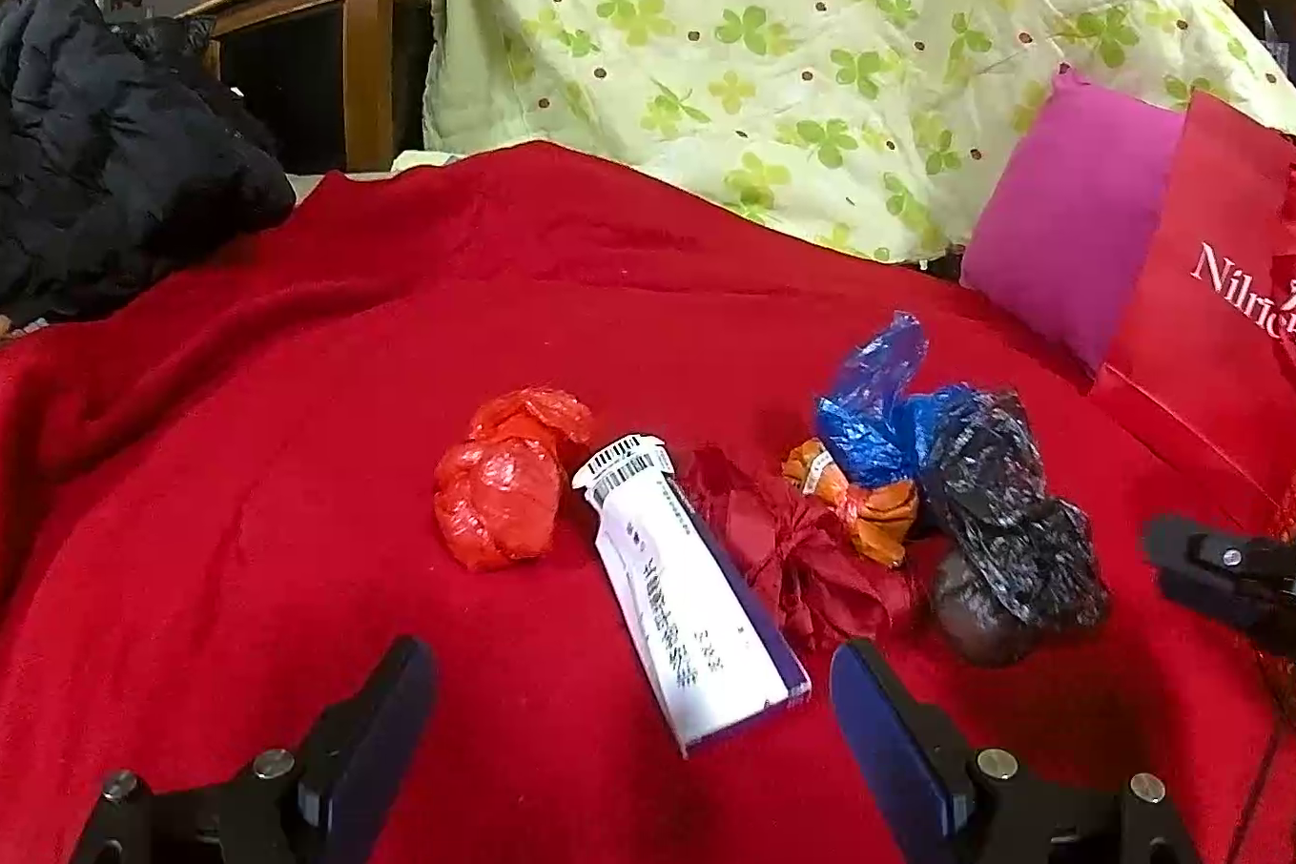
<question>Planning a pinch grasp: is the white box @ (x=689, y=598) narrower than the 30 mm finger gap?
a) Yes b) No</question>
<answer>b)</answer>
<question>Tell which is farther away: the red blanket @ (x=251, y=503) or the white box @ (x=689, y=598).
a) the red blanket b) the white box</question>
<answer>a)</answer>
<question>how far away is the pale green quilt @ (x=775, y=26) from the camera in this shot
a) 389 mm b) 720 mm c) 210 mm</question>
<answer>b)</answer>
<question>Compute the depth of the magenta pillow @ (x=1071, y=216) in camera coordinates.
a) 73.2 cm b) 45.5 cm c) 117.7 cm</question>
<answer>b)</answer>
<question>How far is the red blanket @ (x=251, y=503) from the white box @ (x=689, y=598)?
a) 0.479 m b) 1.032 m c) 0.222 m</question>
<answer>c)</answer>
